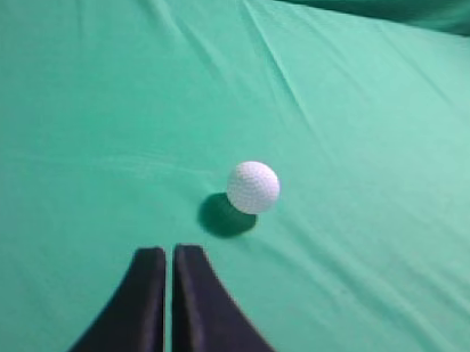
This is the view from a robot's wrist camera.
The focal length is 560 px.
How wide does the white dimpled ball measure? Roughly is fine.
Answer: I'd estimate 4 centimetres.
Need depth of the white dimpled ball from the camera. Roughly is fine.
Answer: Close to 41 centimetres.
